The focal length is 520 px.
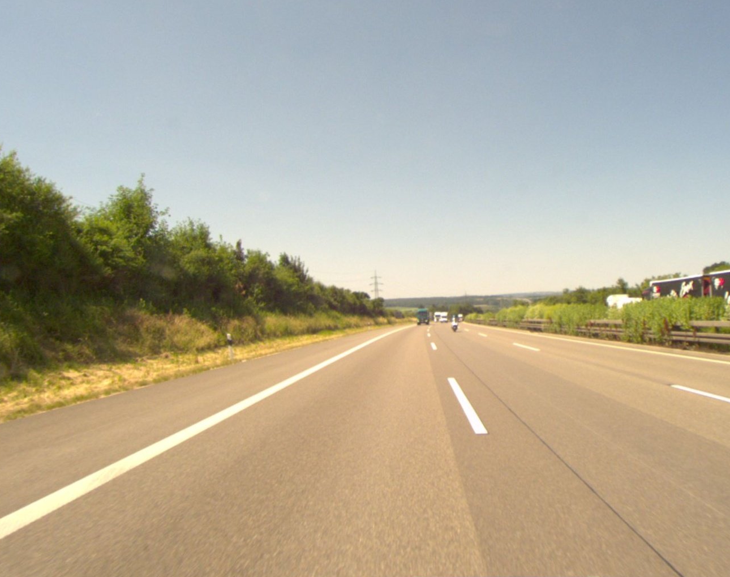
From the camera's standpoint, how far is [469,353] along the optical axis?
21.0 metres

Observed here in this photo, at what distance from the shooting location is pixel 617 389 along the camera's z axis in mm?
10262

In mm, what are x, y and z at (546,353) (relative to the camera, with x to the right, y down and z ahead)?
(7488, 2668, 20170)

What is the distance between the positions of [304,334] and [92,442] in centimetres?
3684

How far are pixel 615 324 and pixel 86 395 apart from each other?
80.7ft

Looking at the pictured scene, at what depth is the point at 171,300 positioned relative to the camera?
2812 cm

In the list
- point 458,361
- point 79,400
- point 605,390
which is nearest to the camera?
point 605,390

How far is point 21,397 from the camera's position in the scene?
12510 millimetres

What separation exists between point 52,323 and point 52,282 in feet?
17.2

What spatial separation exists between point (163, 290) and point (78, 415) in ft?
64.3

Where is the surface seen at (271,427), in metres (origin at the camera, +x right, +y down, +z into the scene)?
(-1.41, 2.18, 8.10)

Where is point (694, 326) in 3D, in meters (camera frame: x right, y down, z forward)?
(12.24, 1.40, 17.75)

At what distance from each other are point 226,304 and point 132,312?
13.6 m

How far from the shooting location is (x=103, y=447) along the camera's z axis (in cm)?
737

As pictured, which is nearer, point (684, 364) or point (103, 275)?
point (684, 364)

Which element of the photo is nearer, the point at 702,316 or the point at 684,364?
the point at 684,364

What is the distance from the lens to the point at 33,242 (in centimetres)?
1904

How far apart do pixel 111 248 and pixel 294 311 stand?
2631 centimetres

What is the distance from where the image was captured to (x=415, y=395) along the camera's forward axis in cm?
1067

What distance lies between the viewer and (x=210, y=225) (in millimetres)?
35259

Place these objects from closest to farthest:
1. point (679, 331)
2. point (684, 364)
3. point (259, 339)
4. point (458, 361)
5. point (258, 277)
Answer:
1. point (684, 364)
2. point (458, 361)
3. point (679, 331)
4. point (259, 339)
5. point (258, 277)

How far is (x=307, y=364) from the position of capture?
19073 millimetres

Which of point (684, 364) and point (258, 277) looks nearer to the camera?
point (684, 364)
